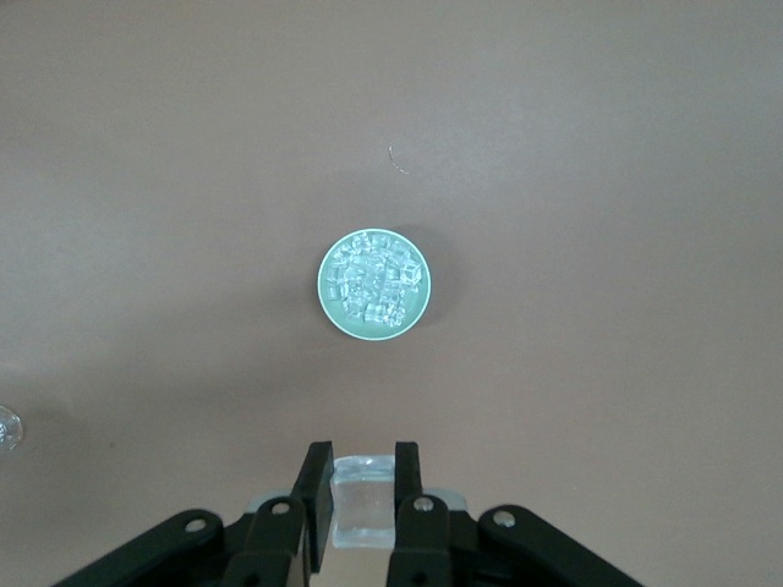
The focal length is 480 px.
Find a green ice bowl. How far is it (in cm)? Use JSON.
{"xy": [327, 283], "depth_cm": 57.3}
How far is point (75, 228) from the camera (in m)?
0.604
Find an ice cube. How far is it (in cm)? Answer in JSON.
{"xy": [362, 498], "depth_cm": 15.9}
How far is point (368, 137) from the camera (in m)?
0.581
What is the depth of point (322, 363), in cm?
63.3
